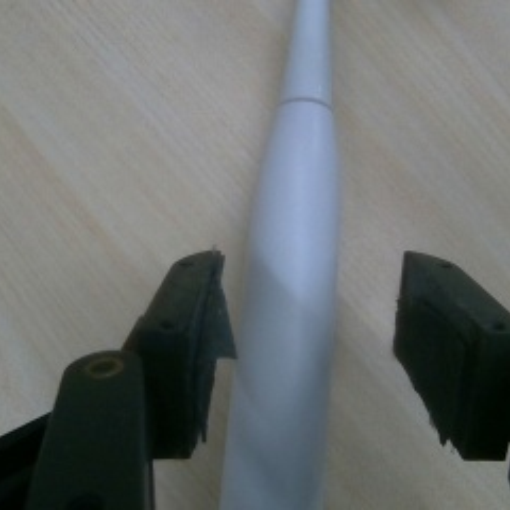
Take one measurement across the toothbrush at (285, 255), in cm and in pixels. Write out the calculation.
True size ≈ 2.5 cm
Opposite edges: (248, 253), (337, 259)
Apparent size = √((337 - 248)² + (259 - 253)²) = 89 px
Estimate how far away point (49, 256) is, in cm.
13.5
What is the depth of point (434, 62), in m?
0.153
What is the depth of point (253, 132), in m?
0.145
